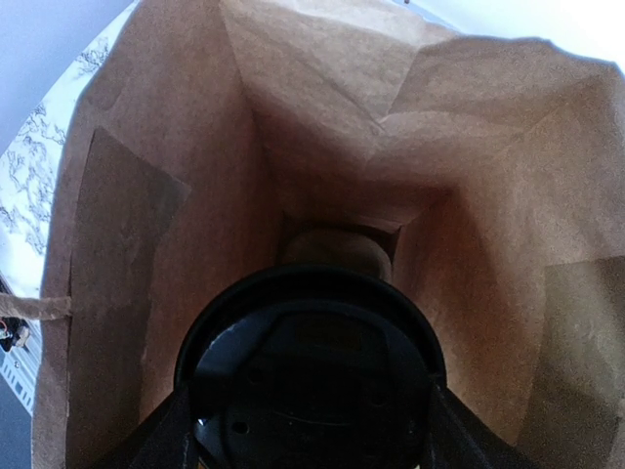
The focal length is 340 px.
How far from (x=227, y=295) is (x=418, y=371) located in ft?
0.19

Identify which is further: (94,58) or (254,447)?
(94,58)

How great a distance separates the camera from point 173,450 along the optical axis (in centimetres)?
6.6

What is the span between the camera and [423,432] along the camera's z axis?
0.08 m

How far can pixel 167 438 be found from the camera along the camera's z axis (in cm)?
6.4

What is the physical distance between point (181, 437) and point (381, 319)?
6.1 centimetres

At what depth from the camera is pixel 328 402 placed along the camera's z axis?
0.08 meters

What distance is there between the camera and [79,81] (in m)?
0.42

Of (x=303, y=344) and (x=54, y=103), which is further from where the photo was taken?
(x=54, y=103)

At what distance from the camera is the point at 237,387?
3.26 inches

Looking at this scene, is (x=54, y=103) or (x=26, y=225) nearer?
(x=26, y=225)

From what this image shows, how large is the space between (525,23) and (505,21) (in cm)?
3.2

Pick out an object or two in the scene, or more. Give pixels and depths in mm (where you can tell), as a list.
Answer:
- takeout coffee [311, 367]: 84 mm
- paper bag [146, 195]

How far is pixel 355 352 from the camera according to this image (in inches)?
3.35

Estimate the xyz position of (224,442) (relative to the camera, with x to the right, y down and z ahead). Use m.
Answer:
(-0.022, 0.058, 0.079)

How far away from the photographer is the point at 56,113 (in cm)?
41.5

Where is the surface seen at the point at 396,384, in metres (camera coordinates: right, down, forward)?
(0.025, 0.041, 0.083)
